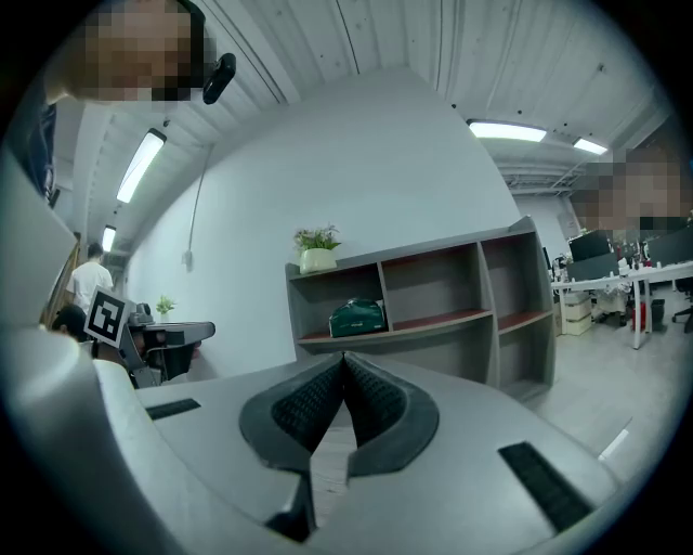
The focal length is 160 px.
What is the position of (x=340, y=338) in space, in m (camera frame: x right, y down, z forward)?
(-0.019, 0.192, 0.468)

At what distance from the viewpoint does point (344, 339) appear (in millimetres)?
467

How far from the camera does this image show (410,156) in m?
0.626

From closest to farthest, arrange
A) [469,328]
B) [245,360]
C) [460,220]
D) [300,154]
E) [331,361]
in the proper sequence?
[331,361] < [469,328] < [460,220] < [245,360] < [300,154]

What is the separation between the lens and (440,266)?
54.7 cm

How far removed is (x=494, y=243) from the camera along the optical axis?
434mm

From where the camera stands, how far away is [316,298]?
0.643 meters

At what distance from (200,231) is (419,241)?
1.403 metres

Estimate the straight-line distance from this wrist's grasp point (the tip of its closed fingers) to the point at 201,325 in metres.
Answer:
0.219

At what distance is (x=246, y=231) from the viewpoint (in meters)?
0.804

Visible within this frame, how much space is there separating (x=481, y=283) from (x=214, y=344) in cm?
131.1

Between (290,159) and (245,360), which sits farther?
(290,159)

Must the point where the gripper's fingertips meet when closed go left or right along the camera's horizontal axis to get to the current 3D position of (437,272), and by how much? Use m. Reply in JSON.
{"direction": "right", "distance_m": 0.335}

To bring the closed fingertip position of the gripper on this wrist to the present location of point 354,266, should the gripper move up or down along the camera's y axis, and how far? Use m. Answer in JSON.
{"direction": "up", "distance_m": 0.078}

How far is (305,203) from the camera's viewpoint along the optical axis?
724 mm

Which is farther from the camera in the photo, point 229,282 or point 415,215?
point 229,282

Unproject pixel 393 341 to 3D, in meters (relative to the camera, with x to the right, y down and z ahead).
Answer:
(0.168, 0.245, 0.554)

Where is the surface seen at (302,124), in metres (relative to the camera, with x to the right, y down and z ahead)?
(-0.294, -0.994, 0.839)

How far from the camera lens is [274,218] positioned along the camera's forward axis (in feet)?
2.501

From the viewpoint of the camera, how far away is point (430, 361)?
512mm

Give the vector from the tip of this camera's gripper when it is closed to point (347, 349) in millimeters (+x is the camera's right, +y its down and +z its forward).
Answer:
(7, 235, 485)

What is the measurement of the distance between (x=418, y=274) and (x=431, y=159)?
0.531m

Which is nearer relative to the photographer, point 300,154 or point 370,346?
point 370,346

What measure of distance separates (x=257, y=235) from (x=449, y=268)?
0.893 meters

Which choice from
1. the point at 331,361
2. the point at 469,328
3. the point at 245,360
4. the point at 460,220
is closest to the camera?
the point at 331,361

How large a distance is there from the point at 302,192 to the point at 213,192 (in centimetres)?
87.4

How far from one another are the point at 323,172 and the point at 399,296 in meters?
0.671
